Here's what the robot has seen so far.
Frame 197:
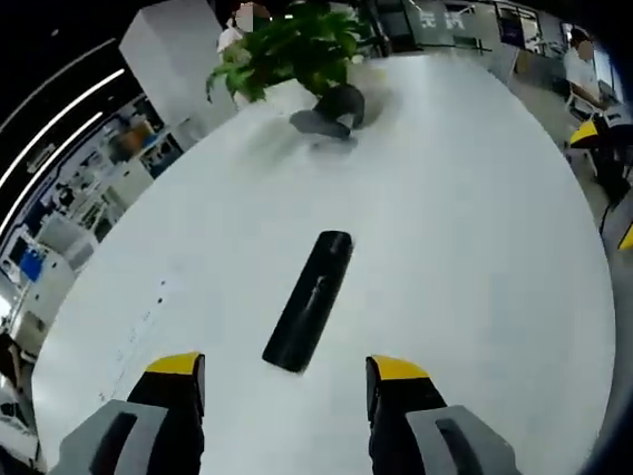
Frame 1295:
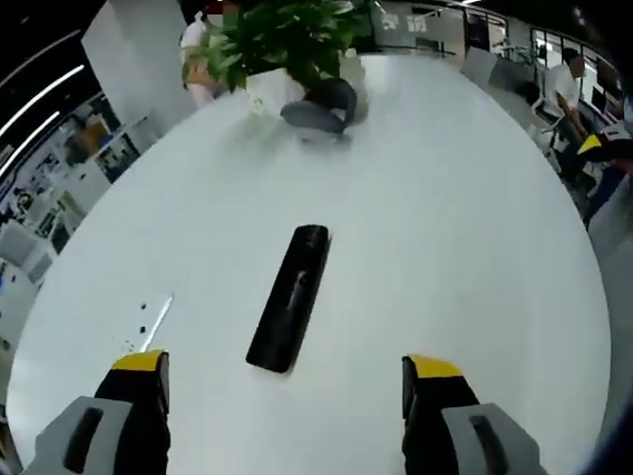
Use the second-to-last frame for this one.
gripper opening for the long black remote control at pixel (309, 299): 0.041 m.
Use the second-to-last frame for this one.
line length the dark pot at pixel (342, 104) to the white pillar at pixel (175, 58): 2.645 m.
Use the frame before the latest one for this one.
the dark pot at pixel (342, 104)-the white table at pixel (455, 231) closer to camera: The white table.
